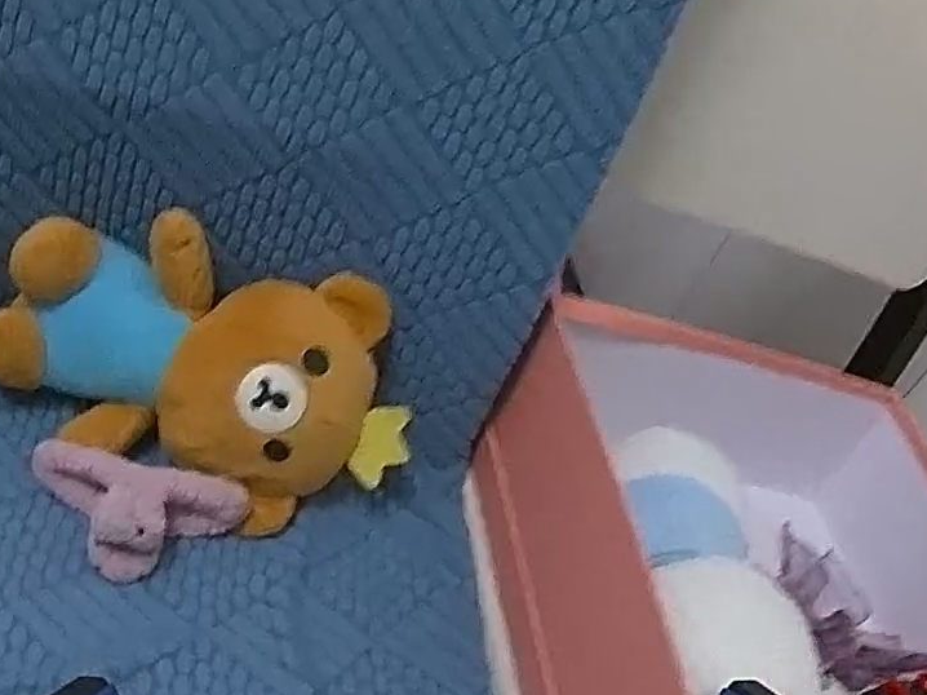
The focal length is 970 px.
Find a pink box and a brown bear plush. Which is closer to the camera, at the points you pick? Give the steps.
Pink box: pixel (833, 455), depth ≈ 69.1 cm
Brown bear plush: pixel (252, 385), depth ≈ 48.5 cm
Comparison: 48.5 < 69.1
Answer: brown bear plush
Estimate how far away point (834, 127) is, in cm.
53.8
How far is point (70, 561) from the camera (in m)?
0.464
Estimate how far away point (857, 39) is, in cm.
49.5
